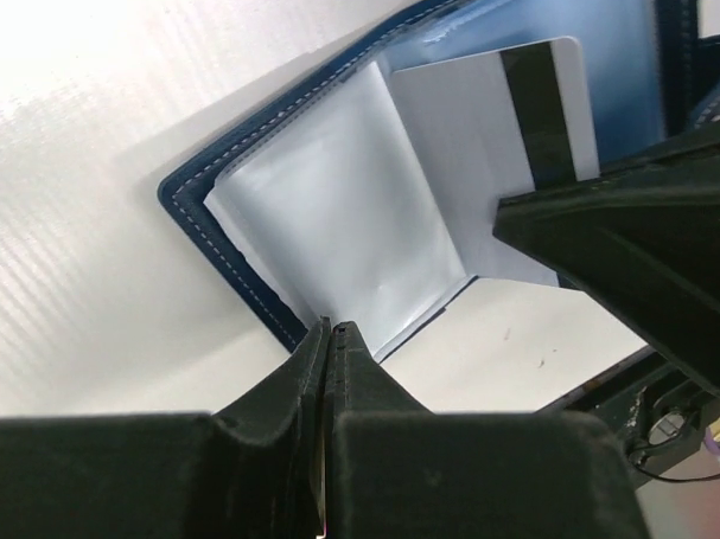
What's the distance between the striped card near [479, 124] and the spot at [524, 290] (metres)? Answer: 0.099
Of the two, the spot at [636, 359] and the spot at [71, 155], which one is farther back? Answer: spot at [636, 359]
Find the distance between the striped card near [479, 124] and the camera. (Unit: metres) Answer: 0.129
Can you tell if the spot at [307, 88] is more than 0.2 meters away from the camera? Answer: nope
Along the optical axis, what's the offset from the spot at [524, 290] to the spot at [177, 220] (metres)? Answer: -0.075
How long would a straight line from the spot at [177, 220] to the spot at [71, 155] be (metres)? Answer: 0.030
